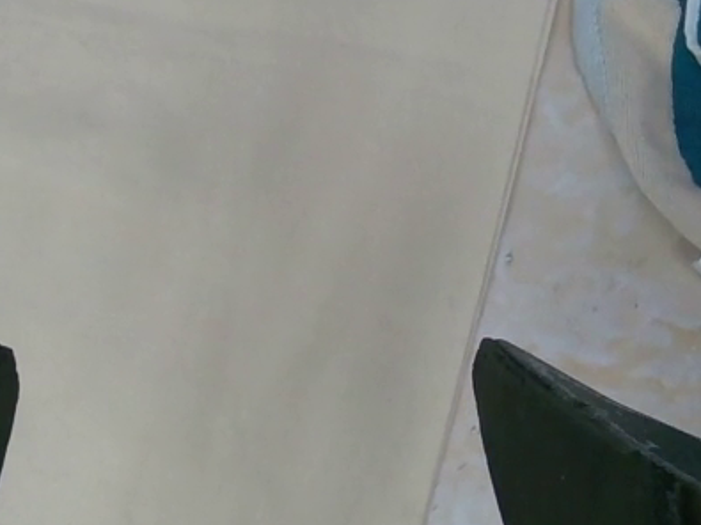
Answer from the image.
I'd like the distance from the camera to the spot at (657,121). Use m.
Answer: 0.364 meters
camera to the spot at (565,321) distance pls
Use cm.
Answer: 37.5 centimeters
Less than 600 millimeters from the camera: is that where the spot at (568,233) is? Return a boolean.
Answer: True
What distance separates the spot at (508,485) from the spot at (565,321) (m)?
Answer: 0.251 meters
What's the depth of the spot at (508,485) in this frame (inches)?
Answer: 5.3 inches
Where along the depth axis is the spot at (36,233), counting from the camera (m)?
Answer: 0.401 meters
